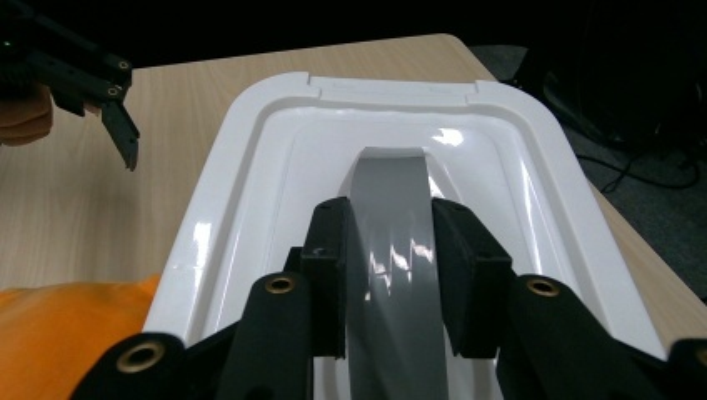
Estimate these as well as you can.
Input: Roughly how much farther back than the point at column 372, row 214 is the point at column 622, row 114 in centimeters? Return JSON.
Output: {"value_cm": 132}
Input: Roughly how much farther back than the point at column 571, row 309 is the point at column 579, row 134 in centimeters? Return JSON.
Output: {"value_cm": 149}
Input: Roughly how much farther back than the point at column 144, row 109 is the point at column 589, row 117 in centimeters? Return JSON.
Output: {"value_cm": 109}
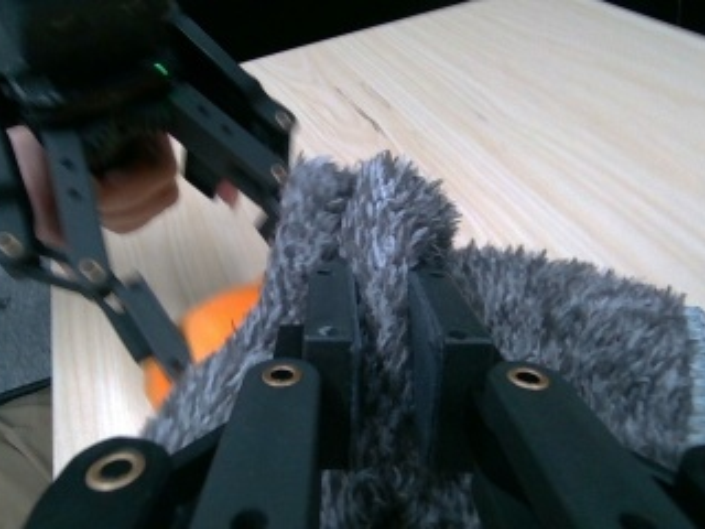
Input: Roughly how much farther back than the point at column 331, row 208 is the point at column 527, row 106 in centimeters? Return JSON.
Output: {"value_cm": 30}
